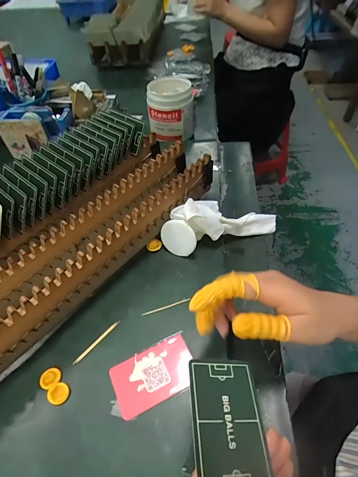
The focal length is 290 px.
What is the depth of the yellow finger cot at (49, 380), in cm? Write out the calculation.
Endpoints: (39, 386), (60, 370)
Real size ≈ 2.8 cm
Size in the image = √((60 − 39)² + (386 − 370)²) = 26 px
Depth = focal length × real size / size in the image = 290 × 2.8 / 26 = 31.2 cm
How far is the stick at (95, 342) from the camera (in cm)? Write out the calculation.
Endpoints: (73, 365), (119, 321)
Real size ≈ 7.2 cm
Size in the image = √((119 − 73)² + (365 − 321)²) = 64 px
Depth = focal length × real size / size in the image = 290 × 7.2 / 64 = 32.6 cm
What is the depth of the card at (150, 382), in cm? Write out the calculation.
Endpoints: (115, 398), (192, 356)
Real size ≈ 9.2 cm
Size in the image = √((192 − 115)² + (398 − 356)²) = 88 px
Depth = focal length × real size / size in the image = 290 × 9.2 / 88 = 30.3 cm
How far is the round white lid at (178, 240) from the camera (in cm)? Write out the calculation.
Endpoints: (179, 220), (179, 256)
Real size ≈ 5.0 cm
Size in the image = 256 − 220 = 36 px
Depth = focal length × real size / size in the image = 290 × 5.0 / 36 = 40.3 cm
